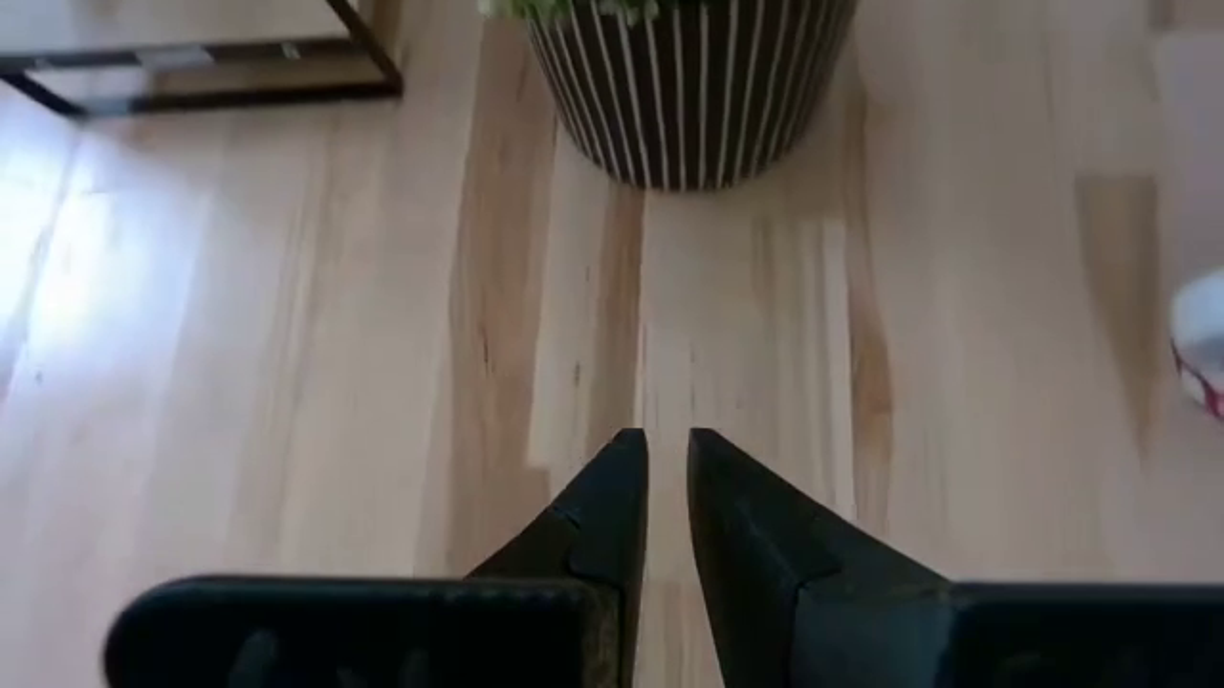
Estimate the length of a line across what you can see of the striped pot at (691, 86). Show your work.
Actual span ~ 10.5 cm
Opposite edges: (555, 95), (819, 95)
Span in pixels = 819 - 555 = 264 px
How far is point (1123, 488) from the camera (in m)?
0.230
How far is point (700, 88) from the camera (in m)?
0.207
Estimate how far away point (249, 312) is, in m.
0.297
